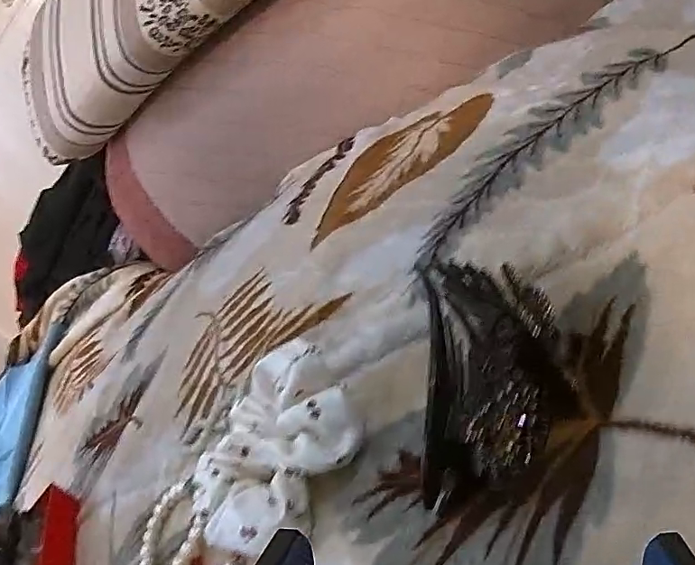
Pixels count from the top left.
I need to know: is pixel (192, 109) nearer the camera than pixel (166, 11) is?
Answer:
no
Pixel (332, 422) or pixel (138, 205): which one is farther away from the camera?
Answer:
pixel (138, 205)
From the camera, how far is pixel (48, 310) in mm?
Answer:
779mm
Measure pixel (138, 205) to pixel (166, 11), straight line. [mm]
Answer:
258mm
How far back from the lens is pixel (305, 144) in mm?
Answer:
577mm
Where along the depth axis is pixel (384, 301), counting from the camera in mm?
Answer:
289mm
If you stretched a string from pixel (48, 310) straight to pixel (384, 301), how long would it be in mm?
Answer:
694mm
